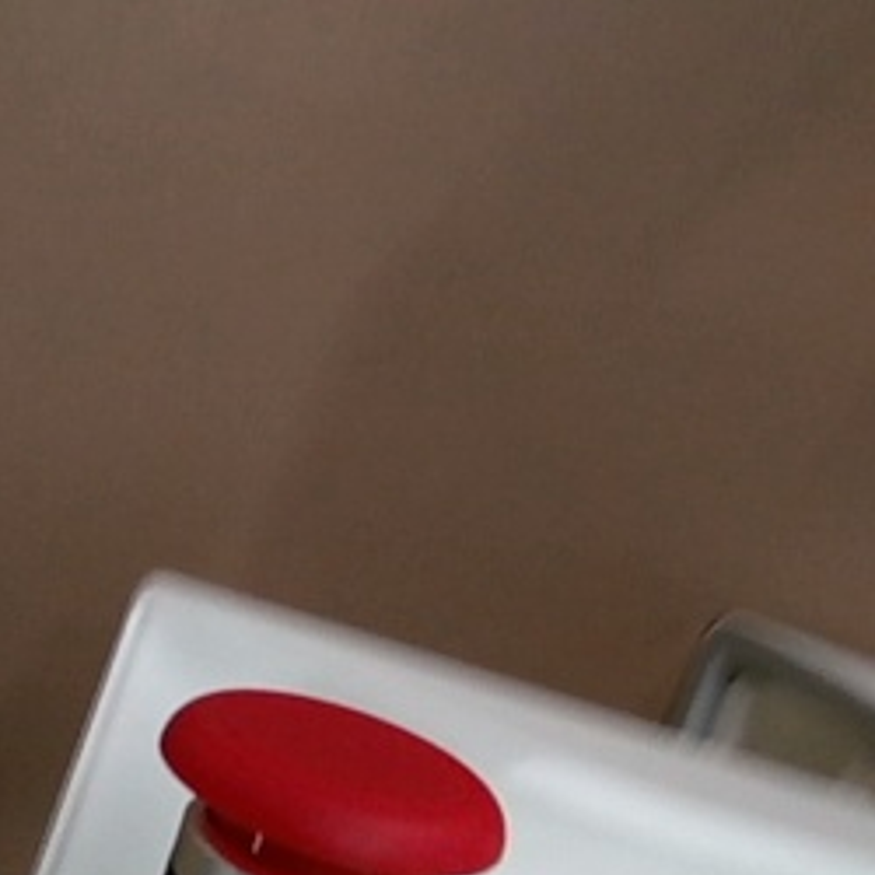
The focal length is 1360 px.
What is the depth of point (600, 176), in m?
0.392
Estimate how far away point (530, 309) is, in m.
0.397
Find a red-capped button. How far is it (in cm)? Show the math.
Position in the image: (334, 806)
Endpoints: (163, 746), (498, 858)
Apparent span = √((498 - 163)² + (858 - 746)²) = 353 px
Actual span ≈ 3.8 cm
Depth = focal length × actual span / apparent span = 1360 × 3.8 / 353 = 14.6 cm
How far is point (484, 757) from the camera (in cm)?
31.3
